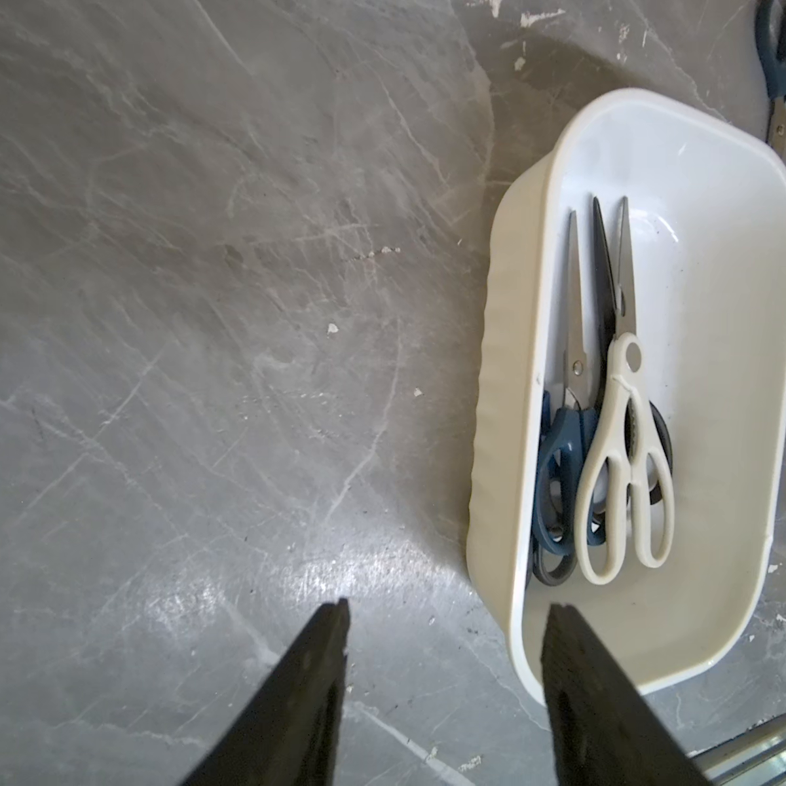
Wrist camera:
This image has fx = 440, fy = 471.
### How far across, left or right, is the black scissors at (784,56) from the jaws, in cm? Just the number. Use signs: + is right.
23.2

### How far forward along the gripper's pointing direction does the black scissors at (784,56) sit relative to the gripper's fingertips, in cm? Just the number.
29.4

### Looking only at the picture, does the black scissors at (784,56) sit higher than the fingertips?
yes

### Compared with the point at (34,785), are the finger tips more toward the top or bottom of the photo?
top

